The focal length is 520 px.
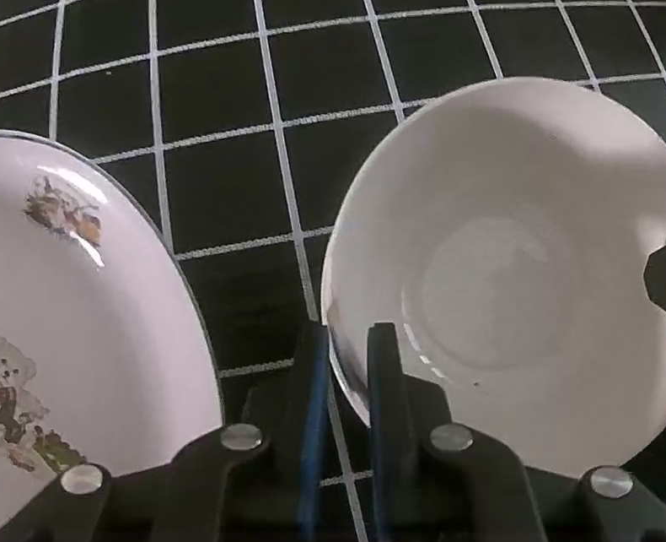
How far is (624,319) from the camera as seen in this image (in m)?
0.153

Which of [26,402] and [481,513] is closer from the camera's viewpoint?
[481,513]

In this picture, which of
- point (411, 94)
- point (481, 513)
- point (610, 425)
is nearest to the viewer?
point (481, 513)

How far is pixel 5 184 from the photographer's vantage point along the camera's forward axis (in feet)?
0.509

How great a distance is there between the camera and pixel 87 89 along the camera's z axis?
19.5 centimetres

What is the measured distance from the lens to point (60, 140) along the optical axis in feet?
0.626

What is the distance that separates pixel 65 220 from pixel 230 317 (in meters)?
0.068

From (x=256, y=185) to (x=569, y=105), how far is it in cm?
11.5

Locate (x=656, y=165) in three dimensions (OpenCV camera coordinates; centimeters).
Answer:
(10.3, -3.0, 13.9)

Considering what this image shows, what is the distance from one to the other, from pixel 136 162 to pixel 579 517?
0.613 feet

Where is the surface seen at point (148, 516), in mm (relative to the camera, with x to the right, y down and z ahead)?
(-29, 39, 72)

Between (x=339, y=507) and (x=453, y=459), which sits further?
(x=339, y=507)

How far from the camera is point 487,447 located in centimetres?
7.8

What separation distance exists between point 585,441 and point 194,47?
0.212 meters

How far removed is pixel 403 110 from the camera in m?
0.199

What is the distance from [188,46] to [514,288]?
0.536 ft

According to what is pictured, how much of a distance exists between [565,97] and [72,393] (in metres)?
0.192

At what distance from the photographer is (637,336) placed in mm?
149

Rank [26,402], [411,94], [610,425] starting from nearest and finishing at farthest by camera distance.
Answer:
[610,425], [26,402], [411,94]

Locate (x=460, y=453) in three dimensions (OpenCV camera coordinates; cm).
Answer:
(2.0, 3.0, 7.8)

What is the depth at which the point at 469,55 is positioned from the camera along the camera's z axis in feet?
0.672

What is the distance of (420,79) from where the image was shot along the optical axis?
202 millimetres

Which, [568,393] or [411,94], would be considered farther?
[411,94]
